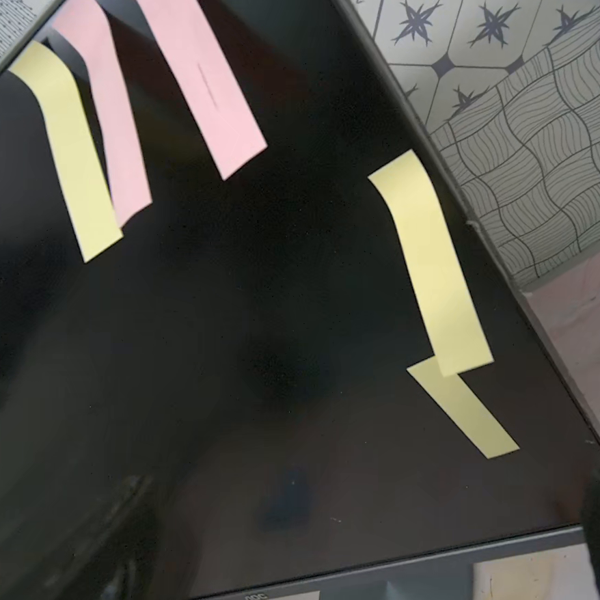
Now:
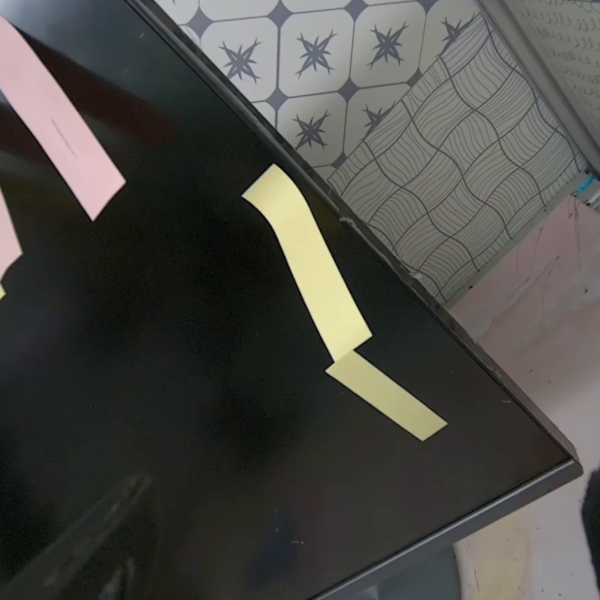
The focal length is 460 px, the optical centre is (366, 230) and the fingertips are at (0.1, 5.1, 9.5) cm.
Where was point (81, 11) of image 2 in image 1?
out of view
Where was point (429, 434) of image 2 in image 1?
[497, 454]
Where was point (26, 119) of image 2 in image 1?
[169, 58]
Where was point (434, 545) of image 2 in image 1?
[460, 558]
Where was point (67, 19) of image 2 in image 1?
out of view
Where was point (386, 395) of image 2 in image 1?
[465, 408]
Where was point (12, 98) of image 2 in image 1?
[159, 33]
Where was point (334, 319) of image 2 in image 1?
[452, 332]
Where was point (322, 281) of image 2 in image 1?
[443, 289]
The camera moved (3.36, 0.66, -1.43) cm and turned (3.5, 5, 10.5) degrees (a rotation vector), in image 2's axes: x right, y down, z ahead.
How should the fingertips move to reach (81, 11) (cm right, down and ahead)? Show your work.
In image 1: out of view, so can't triangulate
Depth by eye ≈ 15.1 cm
Right of the camera ≈ -9.4 cm
Down from the camera ≈ -6.7 cm
Offset = (right, down, depth) - fingertips = (-9.4, -6.7, 15.1) - (0.1, 5.1, 9.5) = (-9.5, -11.8, 5.6) cm
Between the fingers? no
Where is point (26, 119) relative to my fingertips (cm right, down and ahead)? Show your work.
In image 1: (169, 58)
Lens distortion: small
Without the rotation = (169, 58) rotated by (-3.5, -5, -10.5) degrees = (97, 125)
Parallax in x = 97 - 26 = 71 px
Pixels from centre = 97 - 366 = -269 px
Depth = (focal length * move right - pixels from centre * move ahead) / parallax = (460 * 3.36 - (-269) * (-1.43)) / 71 = (1545.6 - 384.67) / 71 = 1160.93 / 71 = 16.4 cm
Right of the camera ≈ -12.2 cm
Down from the camera ≈ -3.7 cm
Offset = (right, down, depth) - fingertips = (-12.2, -3.7, 16.4) - (0.1, 5.1, 9.5) = (-12.3, -8.8, 6.9) cm
Between the fingers? no
